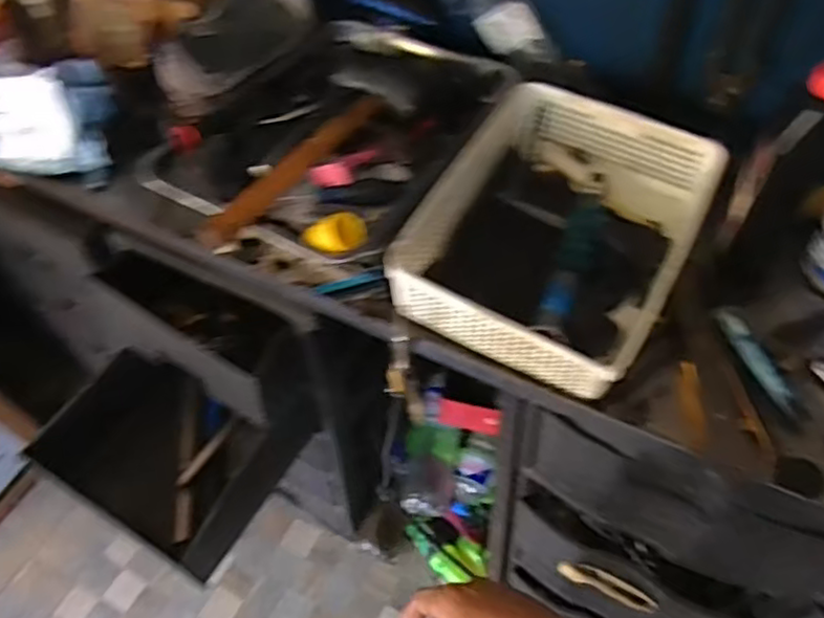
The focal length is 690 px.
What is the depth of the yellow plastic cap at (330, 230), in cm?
68.5
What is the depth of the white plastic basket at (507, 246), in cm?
74.6
